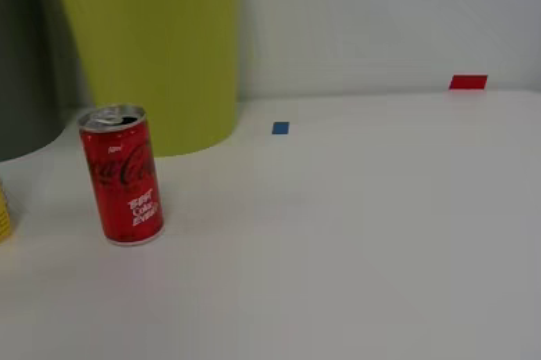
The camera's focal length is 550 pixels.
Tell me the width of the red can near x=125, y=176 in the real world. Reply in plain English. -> 5.1 cm, roughly.
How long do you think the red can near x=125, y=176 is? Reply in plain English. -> My estimate is 11.3 cm.
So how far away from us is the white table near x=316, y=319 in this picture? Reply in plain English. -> Approximately 36.0 cm.
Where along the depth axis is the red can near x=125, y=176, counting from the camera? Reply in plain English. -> Roughly 41.5 cm from the viewpoint.
